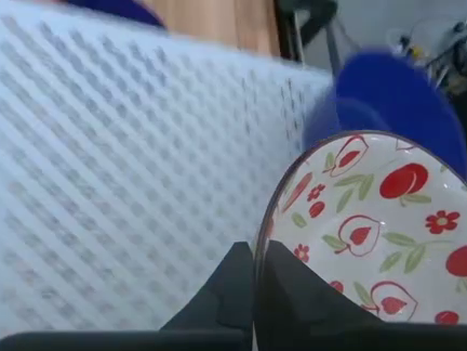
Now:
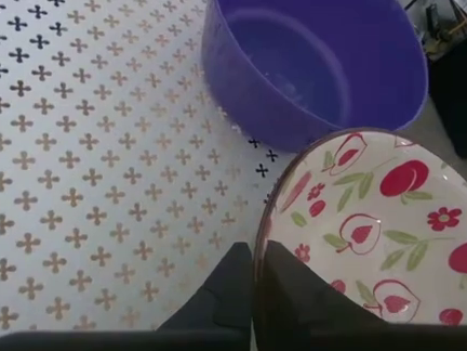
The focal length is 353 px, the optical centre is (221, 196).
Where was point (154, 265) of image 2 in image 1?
hidden
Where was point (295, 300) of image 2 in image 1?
on the gripper
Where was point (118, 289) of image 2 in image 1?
hidden
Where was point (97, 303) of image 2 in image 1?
hidden
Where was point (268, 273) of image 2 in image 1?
on the gripper
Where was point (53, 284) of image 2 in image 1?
hidden
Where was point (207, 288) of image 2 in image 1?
on the gripper
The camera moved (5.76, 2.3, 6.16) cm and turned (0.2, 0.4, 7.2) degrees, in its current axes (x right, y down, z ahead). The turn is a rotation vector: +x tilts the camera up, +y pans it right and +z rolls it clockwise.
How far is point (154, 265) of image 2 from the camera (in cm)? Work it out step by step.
Match in image 1: hidden, so can't triangulate
Estimated depth ≈ 14.1 cm
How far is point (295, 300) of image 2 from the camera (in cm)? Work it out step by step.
Match in image 1: it moves with the camera, so can't triangulate
Estimated depth ≈ 6.9 cm
